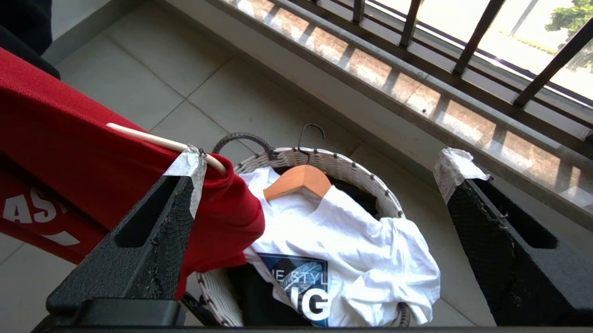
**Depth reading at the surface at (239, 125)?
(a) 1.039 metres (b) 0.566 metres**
a

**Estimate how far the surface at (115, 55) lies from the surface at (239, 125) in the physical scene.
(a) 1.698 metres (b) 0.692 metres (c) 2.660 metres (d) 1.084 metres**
b

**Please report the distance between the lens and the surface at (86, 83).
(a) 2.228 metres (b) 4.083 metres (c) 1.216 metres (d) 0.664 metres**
c

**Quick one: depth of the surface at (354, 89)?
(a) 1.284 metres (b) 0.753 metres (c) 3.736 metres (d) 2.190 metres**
b

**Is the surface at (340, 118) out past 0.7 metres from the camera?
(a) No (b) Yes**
b

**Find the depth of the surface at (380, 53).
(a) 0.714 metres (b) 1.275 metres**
a

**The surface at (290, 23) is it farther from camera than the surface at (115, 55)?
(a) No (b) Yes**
a

